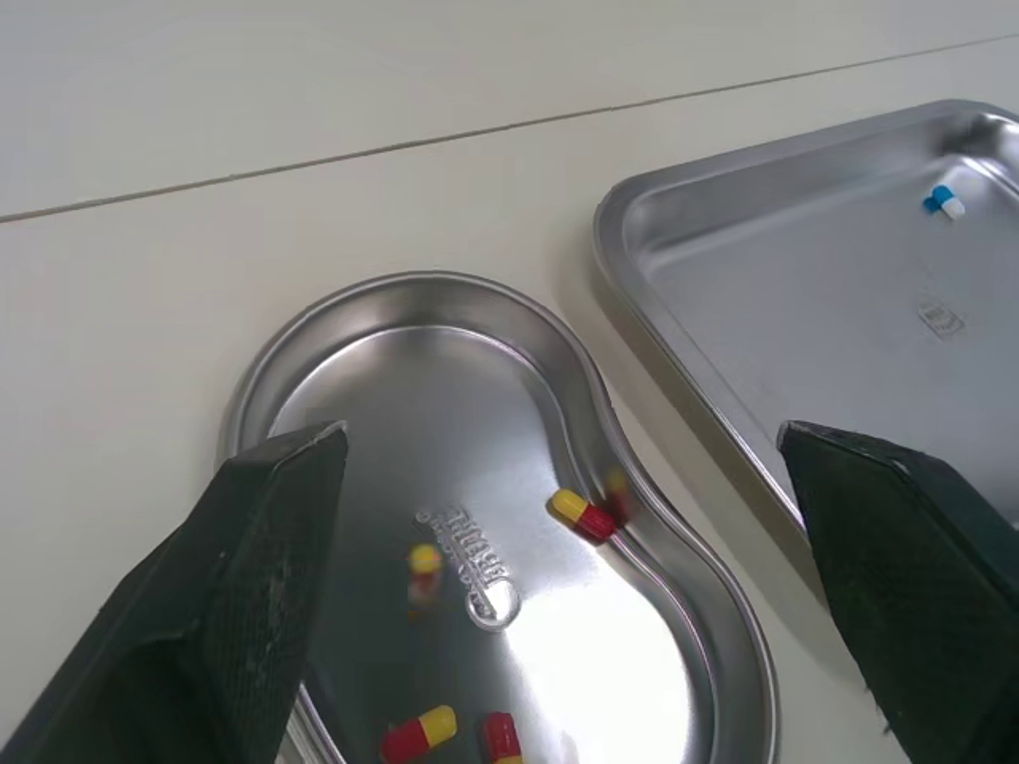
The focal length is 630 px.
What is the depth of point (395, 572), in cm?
17.0
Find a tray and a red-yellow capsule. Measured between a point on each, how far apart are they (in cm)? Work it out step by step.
Tray: at (621, 648), depth ≈ 16.9 cm
Red-yellow capsule: at (500, 731), depth ≈ 14.9 cm
Offset in the image plane ≈ 3.4 cm
Depth offset = 16.9 - 14.9 = 2.0 cm
Distance = √(offset in the image plane² + depth offset²) = √(3.4² + 2.0²) = 3.9 cm
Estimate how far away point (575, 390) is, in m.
0.195
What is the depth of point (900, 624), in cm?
7.3
